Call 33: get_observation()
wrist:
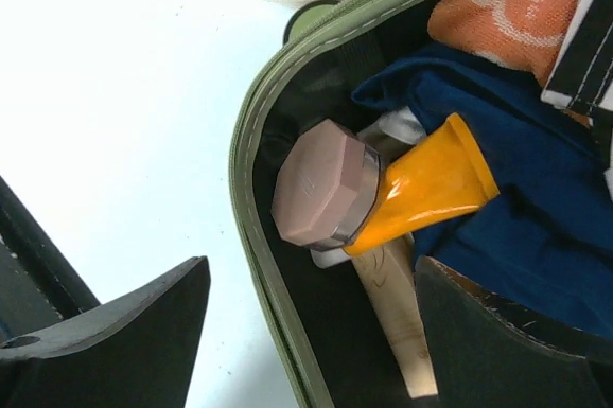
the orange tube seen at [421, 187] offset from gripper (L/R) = 0.053 m to the right
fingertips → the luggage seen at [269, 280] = 0.061 m
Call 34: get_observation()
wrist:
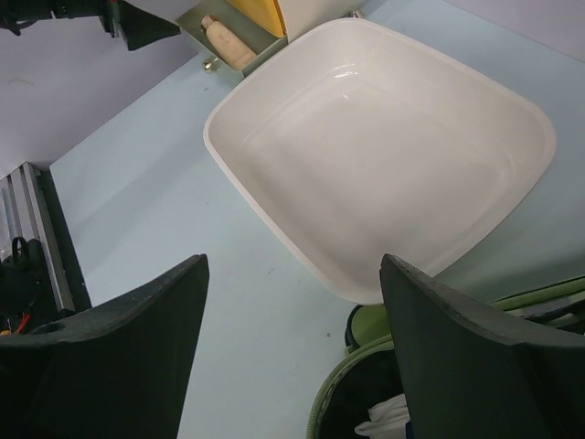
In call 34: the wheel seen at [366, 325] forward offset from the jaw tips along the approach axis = 0.052 m
